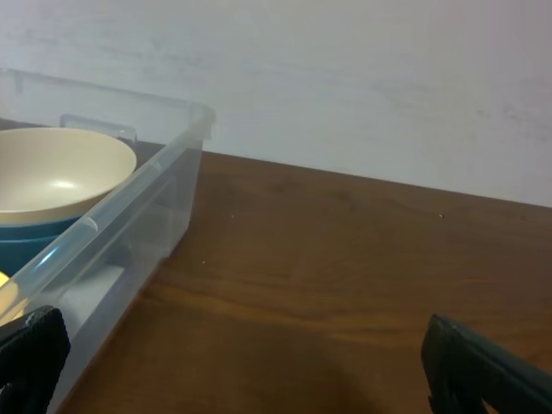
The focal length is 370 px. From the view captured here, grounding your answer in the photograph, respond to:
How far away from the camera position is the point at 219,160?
0.605m

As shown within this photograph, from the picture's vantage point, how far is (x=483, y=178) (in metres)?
0.632

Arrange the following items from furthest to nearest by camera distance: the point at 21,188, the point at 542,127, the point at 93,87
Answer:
the point at 542,127
the point at 93,87
the point at 21,188

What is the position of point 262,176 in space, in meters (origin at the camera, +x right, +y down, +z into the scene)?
(-0.022, -0.047, 0.578)

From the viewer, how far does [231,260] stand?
0.390 metres

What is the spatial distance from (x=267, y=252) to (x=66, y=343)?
0.320 metres

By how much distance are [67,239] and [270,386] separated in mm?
182

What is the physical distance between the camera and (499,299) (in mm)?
411

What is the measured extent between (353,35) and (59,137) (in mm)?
411

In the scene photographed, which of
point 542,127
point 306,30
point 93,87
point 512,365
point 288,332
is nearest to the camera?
point 512,365

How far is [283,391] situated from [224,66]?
0.459 meters

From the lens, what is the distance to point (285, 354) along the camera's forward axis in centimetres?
30.0

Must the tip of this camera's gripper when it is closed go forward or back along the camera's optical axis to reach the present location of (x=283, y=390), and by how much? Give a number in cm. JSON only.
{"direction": "forward", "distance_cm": 17.9}

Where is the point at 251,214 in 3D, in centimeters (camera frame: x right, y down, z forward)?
(-3.3, 0.9, 47.8)

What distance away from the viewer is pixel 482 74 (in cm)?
55.8

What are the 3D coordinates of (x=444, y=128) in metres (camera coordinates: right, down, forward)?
(0.256, -0.121, 0.596)

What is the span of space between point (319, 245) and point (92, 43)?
456 mm

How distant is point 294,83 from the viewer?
1.870 feet

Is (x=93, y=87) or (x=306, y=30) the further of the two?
(x=306, y=30)

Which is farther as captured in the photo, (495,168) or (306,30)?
(495,168)

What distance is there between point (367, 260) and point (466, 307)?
4.11 inches

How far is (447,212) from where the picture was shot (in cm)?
57.1

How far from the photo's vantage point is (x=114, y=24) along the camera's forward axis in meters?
0.532

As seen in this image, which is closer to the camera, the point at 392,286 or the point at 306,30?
the point at 392,286

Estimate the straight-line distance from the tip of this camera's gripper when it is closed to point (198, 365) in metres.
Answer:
0.208

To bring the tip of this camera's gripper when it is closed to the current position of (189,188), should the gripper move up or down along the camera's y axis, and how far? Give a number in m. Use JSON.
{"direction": "up", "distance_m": 0.054}

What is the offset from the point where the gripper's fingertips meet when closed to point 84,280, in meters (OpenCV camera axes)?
(-0.100, 0.007, 0.108)
